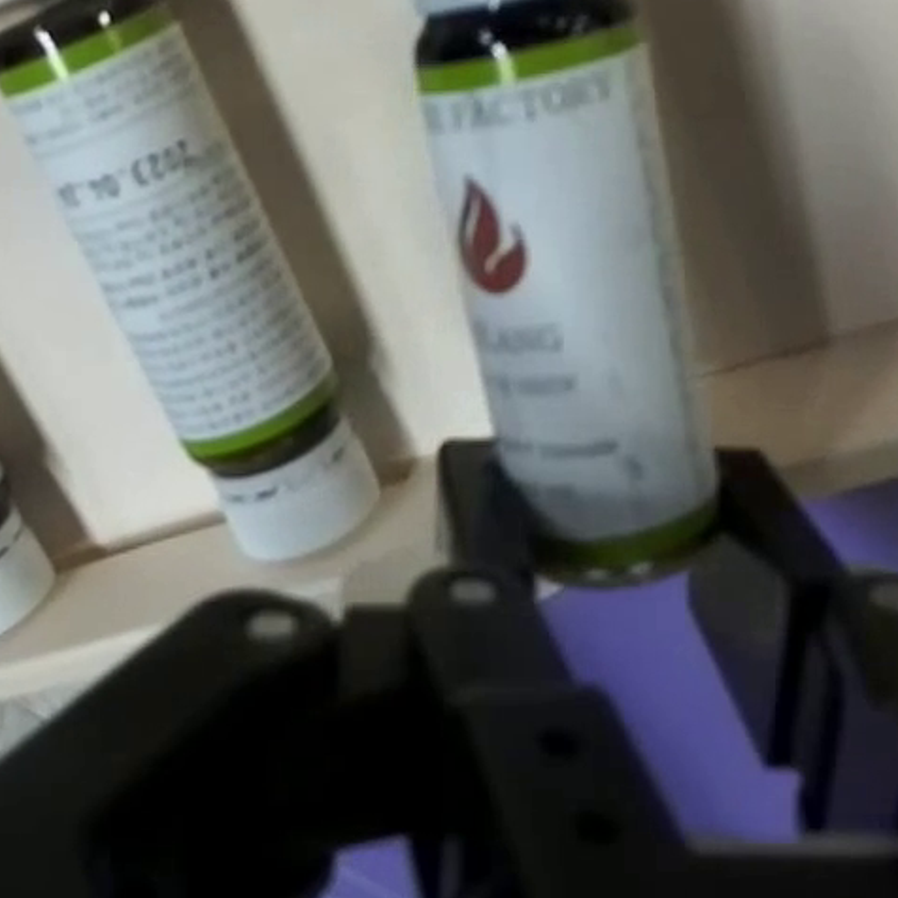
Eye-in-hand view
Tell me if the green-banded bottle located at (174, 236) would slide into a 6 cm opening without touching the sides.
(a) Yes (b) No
a
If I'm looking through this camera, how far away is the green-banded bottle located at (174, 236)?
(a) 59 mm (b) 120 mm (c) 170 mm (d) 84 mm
c
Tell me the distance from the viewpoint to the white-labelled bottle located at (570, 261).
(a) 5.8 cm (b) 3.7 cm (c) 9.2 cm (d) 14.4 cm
d
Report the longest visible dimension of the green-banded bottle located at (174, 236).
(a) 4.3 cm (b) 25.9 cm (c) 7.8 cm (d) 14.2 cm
c
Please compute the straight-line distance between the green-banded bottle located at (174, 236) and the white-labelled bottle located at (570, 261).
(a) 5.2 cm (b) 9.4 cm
a
